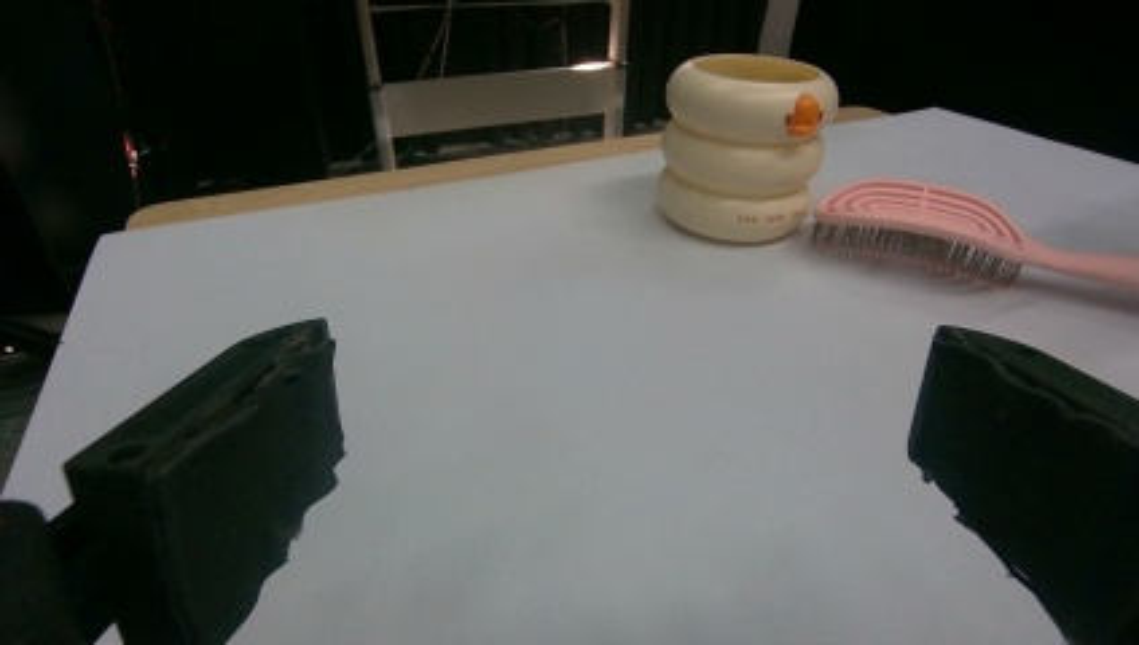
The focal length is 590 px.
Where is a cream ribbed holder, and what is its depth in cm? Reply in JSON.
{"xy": [753, 103], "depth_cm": 32.5}
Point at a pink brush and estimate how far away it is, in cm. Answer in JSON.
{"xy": [920, 221], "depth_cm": 33.7}
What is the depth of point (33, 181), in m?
1.024
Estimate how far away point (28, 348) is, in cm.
107.5
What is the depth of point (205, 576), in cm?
6.0
